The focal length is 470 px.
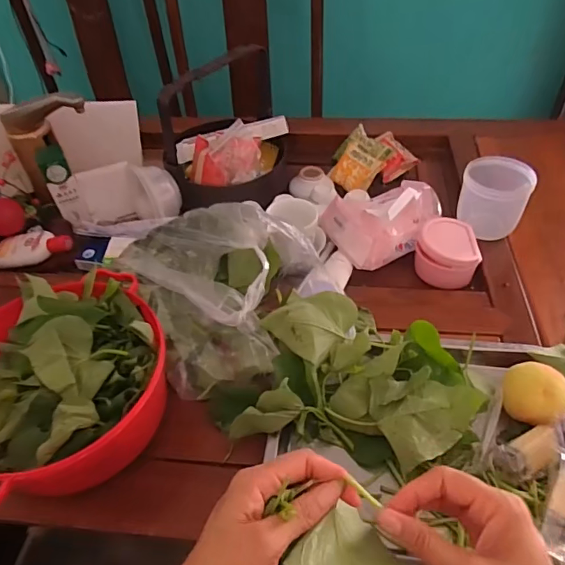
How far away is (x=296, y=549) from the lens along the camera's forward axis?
0.293 meters

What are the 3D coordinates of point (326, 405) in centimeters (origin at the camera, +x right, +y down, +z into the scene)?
(4.6, 12.8, 49.3)

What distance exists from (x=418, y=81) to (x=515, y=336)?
1205 millimetres

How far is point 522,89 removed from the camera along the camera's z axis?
1408 millimetres

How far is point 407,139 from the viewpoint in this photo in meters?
0.935

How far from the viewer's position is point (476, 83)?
1463 millimetres

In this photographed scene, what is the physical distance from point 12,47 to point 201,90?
0.562 metres

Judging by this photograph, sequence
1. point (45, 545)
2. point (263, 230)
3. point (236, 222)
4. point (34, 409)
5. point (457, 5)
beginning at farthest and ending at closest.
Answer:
point (457, 5) > point (45, 545) > point (263, 230) > point (236, 222) > point (34, 409)

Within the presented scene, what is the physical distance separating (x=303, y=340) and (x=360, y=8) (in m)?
1.295

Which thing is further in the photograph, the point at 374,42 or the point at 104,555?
the point at 374,42

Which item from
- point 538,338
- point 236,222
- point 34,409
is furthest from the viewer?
point 538,338

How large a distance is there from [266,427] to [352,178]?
1.590ft

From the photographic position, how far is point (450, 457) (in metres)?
0.459

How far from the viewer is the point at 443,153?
885mm

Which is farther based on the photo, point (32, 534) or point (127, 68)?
point (127, 68)

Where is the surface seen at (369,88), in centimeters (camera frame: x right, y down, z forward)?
(28.7, -64.0, 156.8)

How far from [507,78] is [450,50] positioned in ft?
0.625

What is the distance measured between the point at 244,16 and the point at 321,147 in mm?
530

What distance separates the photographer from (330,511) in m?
0.316

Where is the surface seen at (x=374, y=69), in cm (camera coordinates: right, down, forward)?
(29.8, -68.8, 153.1)

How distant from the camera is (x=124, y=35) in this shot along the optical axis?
143.5 centimetres

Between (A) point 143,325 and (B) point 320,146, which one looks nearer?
(A) point 143,325

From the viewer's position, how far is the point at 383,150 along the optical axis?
2.740ft
